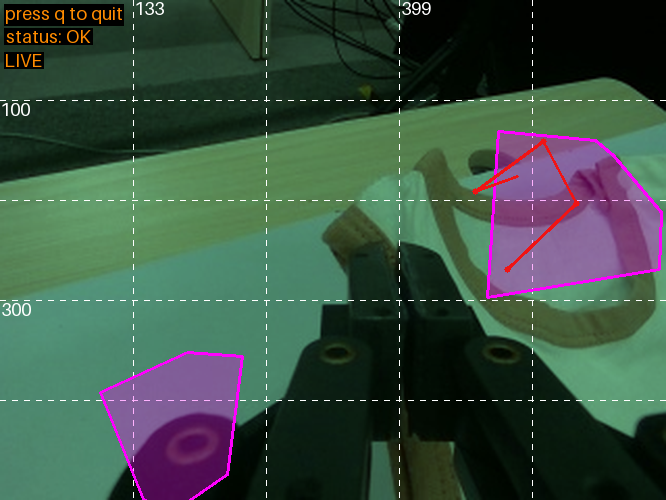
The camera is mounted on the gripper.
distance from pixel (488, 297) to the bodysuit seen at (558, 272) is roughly forty-one millimetres
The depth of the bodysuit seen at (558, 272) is one hundred seventy millimetres.
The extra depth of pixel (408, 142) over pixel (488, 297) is one hundred ninety-four millimetres.
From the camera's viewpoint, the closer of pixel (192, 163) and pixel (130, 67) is pixel (192, 163).
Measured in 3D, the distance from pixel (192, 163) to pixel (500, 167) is two hundred twenty-five millimetres.
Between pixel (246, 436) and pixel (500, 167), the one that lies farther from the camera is pixel (500, 167).
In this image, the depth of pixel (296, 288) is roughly two hundred twenty-two millimetres.
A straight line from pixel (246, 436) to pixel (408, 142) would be three hundred ten millimetres long.
